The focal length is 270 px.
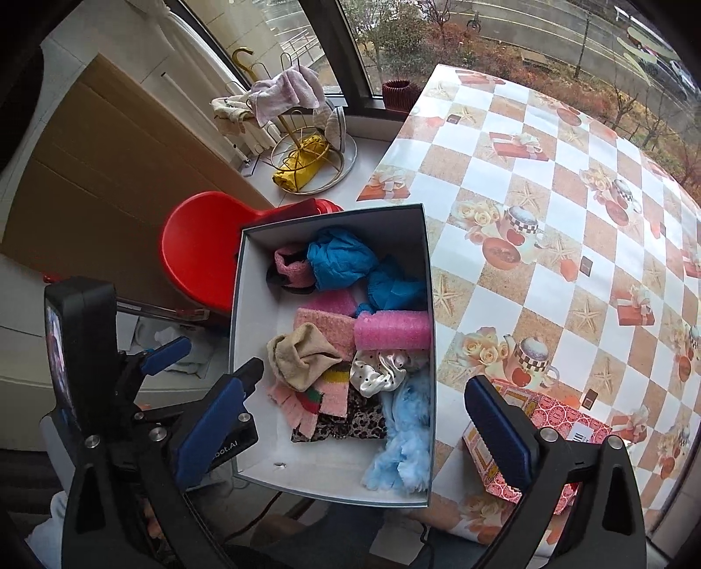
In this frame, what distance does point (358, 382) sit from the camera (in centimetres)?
26.1

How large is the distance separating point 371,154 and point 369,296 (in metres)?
0.974

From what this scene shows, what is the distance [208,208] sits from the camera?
0.602 metres

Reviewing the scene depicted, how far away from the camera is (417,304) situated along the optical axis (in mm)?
286

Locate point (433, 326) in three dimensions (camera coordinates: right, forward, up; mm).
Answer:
(65, 212, -22)

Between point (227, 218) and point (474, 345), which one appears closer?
point (474, 345)

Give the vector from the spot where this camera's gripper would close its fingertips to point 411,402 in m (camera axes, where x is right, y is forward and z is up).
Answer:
(0.057, 0.122, -0.066)

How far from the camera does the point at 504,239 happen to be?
0.304 meters

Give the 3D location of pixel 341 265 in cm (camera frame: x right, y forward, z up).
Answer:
(-1.2, 28.2, 3.6)

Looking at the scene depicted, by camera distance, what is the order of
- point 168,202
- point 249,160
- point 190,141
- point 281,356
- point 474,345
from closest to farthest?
1. point 281,356
2. point 474,345
3. point 190,141
4. point 168,202
5. point 249,160

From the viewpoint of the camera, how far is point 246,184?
848 millimetres

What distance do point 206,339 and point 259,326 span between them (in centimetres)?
87.0

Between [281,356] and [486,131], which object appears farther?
[486,131]

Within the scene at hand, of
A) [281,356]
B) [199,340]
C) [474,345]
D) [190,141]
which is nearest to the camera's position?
[281,356]

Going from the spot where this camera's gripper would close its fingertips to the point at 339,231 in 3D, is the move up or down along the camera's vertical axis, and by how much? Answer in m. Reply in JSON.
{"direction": "up", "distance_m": 0.109}

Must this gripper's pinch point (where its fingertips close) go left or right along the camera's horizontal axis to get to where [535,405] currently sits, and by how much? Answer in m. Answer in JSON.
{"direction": "right", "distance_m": 0.120}

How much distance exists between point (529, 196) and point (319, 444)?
440 millimetres

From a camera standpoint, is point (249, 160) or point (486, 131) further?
point (249, 160)

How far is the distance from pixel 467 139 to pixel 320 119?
2.575ft

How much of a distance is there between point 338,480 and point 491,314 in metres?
0.258

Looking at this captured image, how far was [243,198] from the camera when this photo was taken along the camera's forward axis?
881 mm

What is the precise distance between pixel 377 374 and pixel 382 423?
0.057 m

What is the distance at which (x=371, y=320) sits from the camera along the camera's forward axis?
0.253 m

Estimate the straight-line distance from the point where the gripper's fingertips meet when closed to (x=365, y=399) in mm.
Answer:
159

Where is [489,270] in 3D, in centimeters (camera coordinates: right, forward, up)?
(16.8, 30.3, 3.6)

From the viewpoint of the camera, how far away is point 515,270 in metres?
0.293

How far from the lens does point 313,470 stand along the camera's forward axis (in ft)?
0.894
